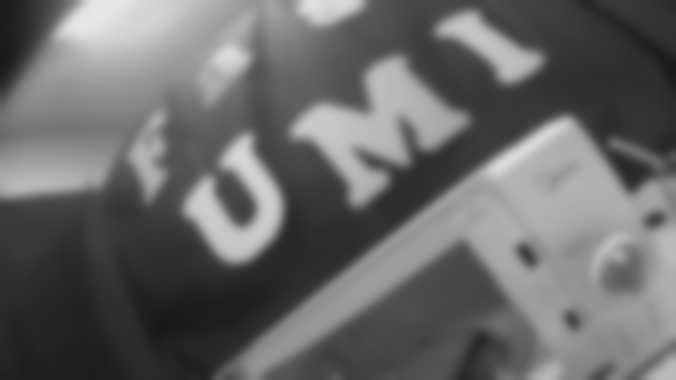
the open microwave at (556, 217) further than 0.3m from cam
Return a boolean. false
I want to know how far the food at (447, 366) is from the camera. around 0.251m
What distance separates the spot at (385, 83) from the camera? around 0.690m
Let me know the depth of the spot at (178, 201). around 0.898m
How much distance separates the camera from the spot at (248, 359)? around 0.250m
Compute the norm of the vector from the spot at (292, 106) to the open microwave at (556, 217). around 0.728m
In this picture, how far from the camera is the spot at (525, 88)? around 0.564m
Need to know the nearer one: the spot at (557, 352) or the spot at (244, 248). the spot at (557, 352)
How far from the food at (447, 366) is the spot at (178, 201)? around 0.919m
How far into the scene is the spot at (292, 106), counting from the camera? around 0.777m
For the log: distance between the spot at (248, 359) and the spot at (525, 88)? around 0.745m
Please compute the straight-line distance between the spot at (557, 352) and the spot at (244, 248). around 0.748m
